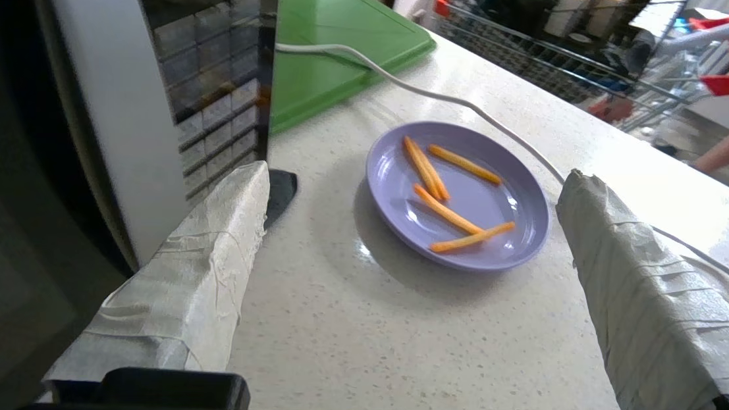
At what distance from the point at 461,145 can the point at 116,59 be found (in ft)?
1.378

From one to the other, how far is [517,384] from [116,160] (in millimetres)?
333

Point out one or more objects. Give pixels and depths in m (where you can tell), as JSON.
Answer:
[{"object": "green board", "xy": [338, 17], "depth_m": 0.623}, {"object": "white cable", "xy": [426, 93]}]

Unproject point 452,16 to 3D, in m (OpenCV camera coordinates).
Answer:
(0.240, -0.514, 1.145)

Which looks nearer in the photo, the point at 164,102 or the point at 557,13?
the point at 164,102

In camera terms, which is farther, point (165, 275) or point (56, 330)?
point (56, 330)

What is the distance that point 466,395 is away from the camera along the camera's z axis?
0.332 meters

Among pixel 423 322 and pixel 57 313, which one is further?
pixel 423 322

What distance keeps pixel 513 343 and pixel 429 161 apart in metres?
0.221

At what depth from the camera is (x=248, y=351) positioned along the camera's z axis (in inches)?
12.50

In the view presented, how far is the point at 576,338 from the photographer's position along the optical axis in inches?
15.38

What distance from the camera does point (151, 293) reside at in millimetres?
80

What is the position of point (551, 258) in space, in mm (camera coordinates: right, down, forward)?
(199, 56, 448)

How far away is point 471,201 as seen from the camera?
0.469m

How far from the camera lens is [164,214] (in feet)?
0.671

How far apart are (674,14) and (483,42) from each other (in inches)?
16.98

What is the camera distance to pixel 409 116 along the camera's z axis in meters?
0.546

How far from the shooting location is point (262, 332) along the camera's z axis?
329 millimetres
